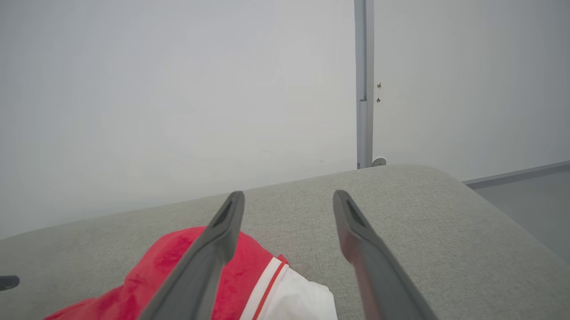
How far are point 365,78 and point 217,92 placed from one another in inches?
14.92

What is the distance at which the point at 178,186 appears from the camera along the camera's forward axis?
0.610m

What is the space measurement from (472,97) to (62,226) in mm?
1128

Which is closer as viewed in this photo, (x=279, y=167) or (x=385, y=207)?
(x=385, y=207)

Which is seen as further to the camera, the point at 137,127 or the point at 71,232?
the point at 137,127

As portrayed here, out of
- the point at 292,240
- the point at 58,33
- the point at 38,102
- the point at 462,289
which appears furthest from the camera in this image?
the point at 38,102

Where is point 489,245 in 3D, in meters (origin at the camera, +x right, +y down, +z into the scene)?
(0.255, 0.107, 0.262)

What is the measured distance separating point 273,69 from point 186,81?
0.649ft

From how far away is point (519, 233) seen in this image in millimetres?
275

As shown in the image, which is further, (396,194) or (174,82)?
(174,82)

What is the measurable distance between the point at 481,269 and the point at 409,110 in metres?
0.506

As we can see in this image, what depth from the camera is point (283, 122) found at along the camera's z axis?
1.853 ft

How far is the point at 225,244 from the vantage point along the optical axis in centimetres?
8.2

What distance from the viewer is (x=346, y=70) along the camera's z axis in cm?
52.3

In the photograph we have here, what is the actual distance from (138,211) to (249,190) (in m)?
0.247

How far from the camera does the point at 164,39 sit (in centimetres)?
45.6

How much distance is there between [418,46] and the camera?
56.1 cm

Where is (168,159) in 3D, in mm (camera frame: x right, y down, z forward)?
(-299, 3, 573)

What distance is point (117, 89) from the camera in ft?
1.587

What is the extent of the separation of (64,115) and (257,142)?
0.452 meters

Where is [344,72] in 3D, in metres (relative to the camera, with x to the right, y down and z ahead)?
(0.145, -0.208, 0.525)

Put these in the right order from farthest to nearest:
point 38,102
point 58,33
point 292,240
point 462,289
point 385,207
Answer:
point 38,102 > point 58,33 > point 385,207 > point 292,240 > point 462,289

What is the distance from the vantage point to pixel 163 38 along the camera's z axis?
455 mm
